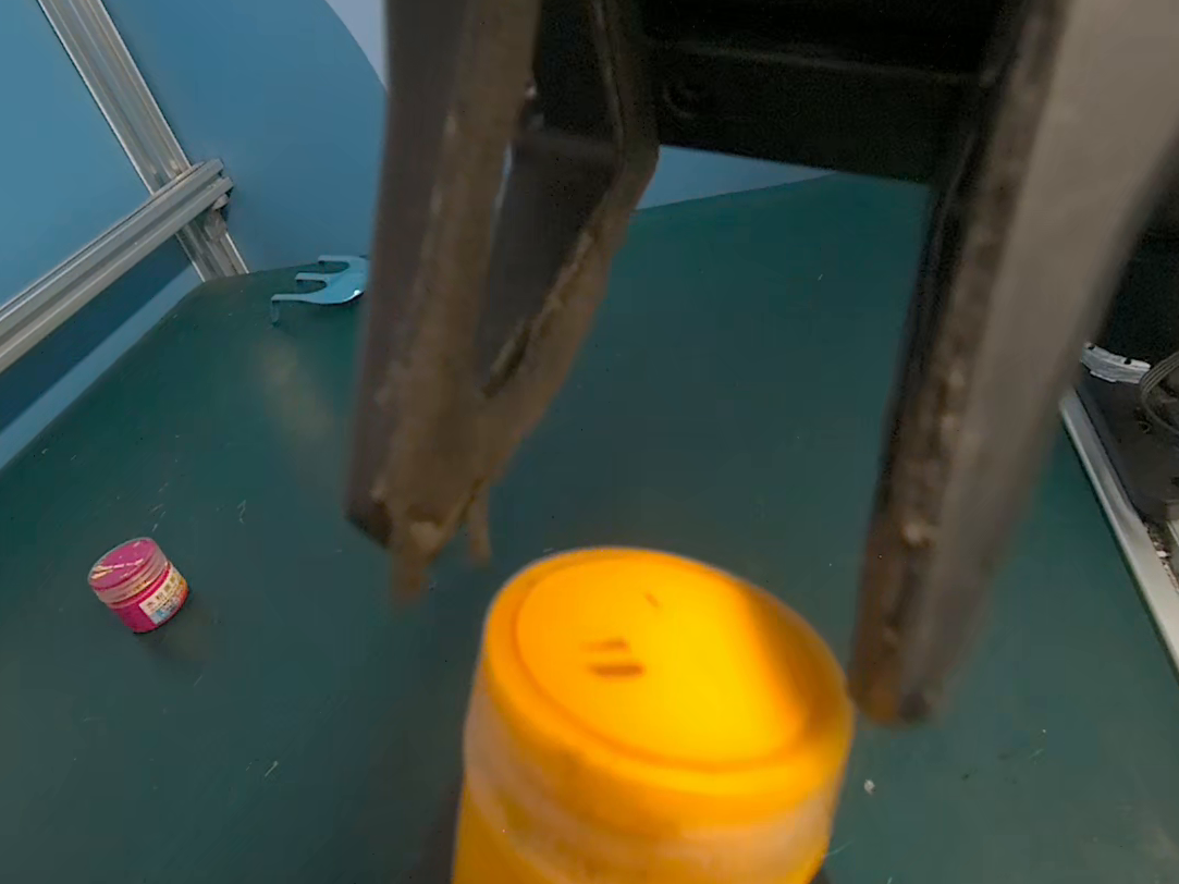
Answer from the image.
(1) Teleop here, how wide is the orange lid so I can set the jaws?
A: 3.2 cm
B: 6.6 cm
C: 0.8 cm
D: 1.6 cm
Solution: A: 3.2 cm
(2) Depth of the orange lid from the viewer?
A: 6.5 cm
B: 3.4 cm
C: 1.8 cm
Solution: A: 6.5 cm
